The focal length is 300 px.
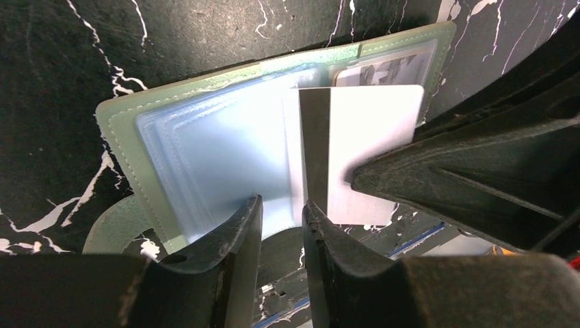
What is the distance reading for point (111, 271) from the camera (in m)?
0.032

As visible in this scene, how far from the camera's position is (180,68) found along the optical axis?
0.098 metres

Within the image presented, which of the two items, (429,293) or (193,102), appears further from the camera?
(193,102)

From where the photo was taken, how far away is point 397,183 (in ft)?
0.440

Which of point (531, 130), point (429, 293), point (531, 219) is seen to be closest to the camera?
point (429, 293)

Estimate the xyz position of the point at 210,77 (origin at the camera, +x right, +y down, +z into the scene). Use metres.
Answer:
(-0.026, -0.031, 0.103)

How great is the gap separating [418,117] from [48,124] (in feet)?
0.621

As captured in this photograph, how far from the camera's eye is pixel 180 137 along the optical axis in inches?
4.21

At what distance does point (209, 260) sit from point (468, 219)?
11.9cm

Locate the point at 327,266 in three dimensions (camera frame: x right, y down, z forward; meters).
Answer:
(0.010, 0.023, 0.067)

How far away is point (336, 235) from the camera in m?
0.092

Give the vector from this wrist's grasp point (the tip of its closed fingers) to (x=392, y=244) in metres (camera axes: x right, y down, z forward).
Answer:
(0.120, 0.067, 0.171)

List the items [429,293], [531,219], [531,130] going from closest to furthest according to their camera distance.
1. [429,293]
2. [531,130]
3. [531,219]

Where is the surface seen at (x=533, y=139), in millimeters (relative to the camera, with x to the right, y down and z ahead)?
(92, -10, 108)

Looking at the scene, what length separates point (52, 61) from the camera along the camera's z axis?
80 mm

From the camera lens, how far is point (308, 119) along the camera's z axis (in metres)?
0.127

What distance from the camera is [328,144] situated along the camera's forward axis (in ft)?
0.443

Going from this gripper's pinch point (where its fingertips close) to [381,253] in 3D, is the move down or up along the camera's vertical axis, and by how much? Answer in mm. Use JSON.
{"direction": "down", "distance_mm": 77}

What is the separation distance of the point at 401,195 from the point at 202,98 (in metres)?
0.097

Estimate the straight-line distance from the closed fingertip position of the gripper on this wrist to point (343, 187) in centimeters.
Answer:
3.3

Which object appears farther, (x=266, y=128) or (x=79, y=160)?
(x=266, y=128)

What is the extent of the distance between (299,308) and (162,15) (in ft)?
0.923

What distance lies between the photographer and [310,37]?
0.380 feet

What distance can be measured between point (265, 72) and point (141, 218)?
0.080 metres

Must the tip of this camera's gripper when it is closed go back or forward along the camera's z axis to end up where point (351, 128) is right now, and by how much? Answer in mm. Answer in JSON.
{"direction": "back", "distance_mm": 20}

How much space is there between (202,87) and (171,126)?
0.057ft

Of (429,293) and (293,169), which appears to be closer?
(429,293)
